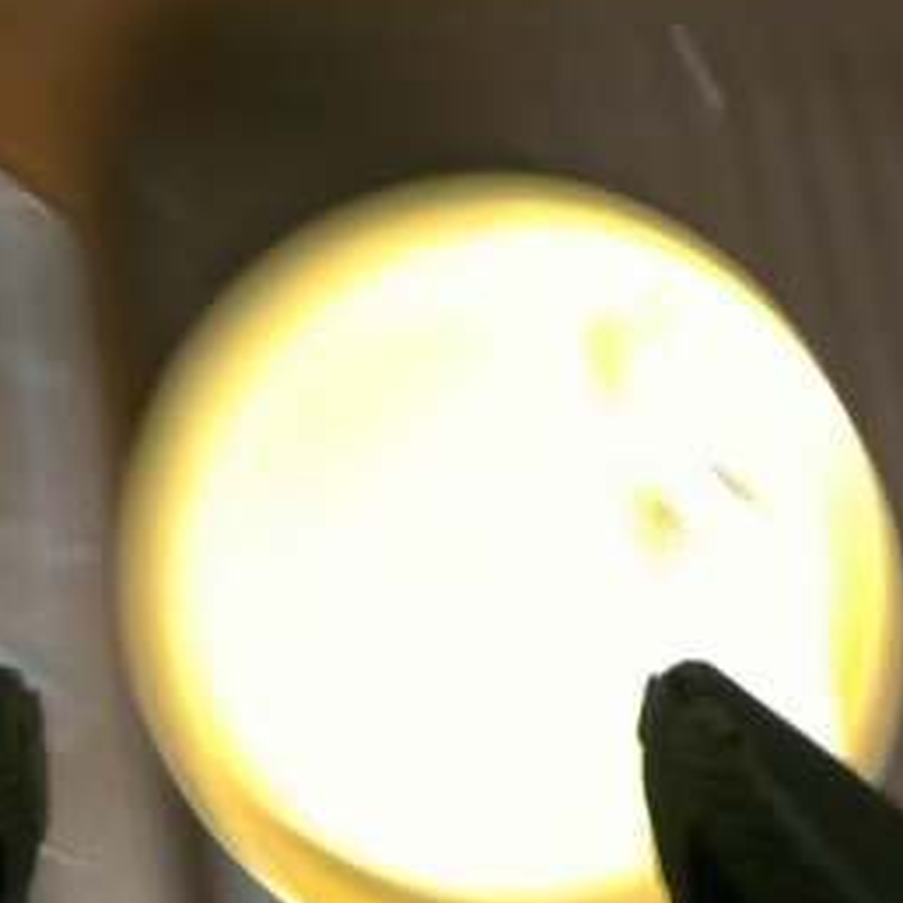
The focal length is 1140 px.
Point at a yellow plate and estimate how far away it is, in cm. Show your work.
Location: (509, 481)
Edges: (204, 818), (789, 334)
Span in the image = √((789 - 204)² + (818 - 334)²) = 759 px
Physical span ≈ 18.6 cm
Distance from the camera = focal length · physical span / span in the image = 1140 · 18.6 / 759 = 27.9 cm
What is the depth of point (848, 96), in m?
0.33
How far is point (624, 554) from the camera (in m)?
0.30
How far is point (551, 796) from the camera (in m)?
0.28
